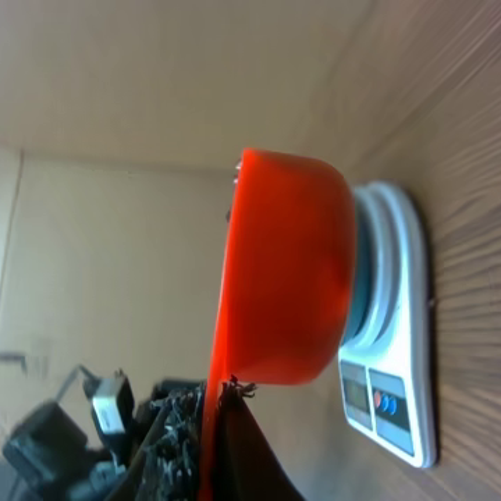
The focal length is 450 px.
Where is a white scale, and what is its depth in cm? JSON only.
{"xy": [383, 350], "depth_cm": 35.4}
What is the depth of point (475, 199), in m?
0.286
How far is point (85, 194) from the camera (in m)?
1.198
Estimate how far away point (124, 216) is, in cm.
119.6
